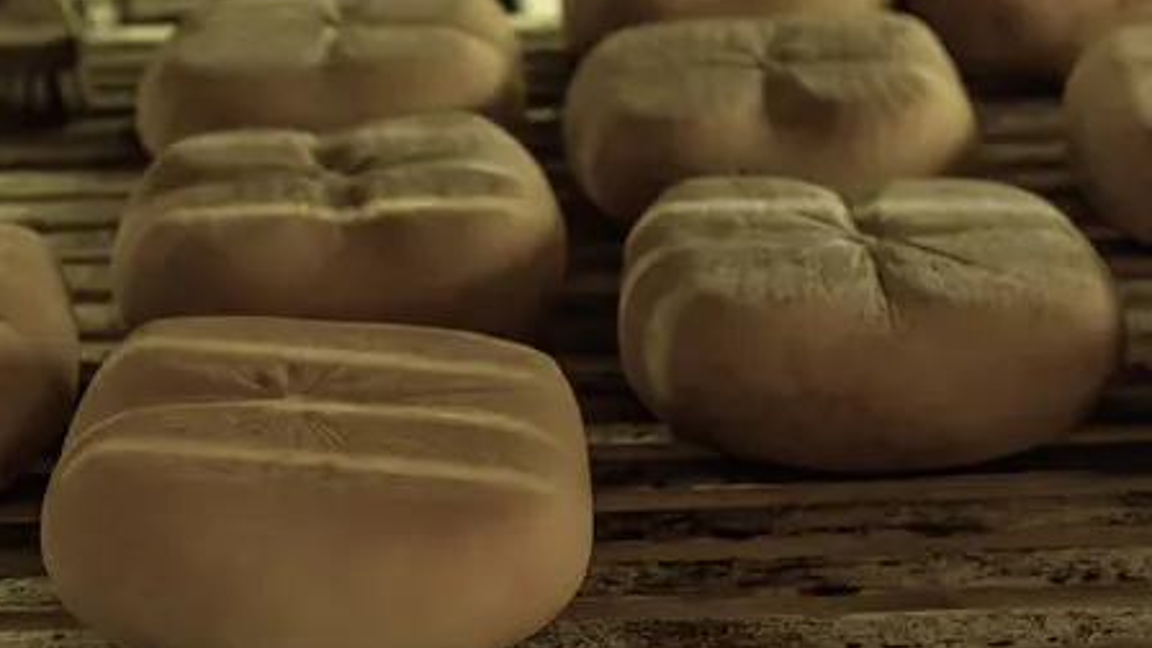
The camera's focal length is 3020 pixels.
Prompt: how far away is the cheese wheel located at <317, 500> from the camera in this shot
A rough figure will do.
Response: 110 cm

